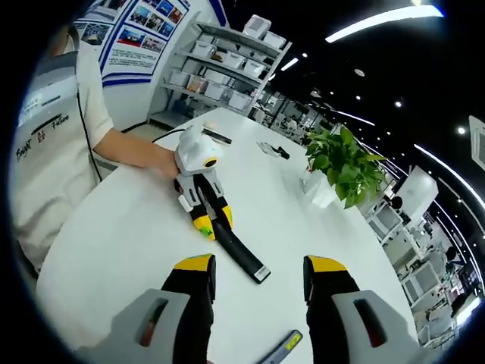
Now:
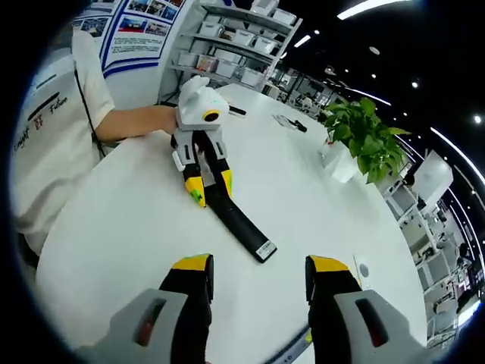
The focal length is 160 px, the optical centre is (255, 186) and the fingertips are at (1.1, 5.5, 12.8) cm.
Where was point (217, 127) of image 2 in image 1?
[212, 168]
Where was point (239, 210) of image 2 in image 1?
[239, 241]
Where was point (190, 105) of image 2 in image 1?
[191, 154]
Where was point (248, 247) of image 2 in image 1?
[247, 271]
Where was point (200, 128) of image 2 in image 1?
[199, 172]
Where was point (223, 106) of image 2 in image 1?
[219, 153]
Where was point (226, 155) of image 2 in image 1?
[223, 193]
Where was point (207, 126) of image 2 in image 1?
[205, 169]
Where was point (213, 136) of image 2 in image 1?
[210, 177]
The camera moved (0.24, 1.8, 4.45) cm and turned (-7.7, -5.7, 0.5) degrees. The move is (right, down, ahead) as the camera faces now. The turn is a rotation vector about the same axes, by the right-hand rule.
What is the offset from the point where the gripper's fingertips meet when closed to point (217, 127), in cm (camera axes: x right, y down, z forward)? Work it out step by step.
In image 1: (212, 168)
Lens distortion: too large to triangulate
Depth ~ 27.6 cm
Right of the camera ~ -7.1 cm
Down from the camera ~ -11.0 cm
From the fingertips = (right, down, depth) - fingertips = (-7.1, -11.0, 27.6) - (1.1, 5.5, 12.8) = (-8.2, -16.5, 14.8) cm
Would closing now pinch that exact spot? no
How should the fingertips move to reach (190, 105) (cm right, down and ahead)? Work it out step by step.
In image 1: (191, 154)
Lens distortion: too large to triangulate
Depth ~ 20.7 cm
Right of the camera ~ -9.9 cm
Down from the camera ~ -12.3 cm
From the fingertips = (right, down, depth) - fingertips = (-9.9, -12.3, 20.7) - (1.1, 5.5, 12.8) = (-11.0, -17.8, 7.9) cm
Would closing now pinch that exact spot? no
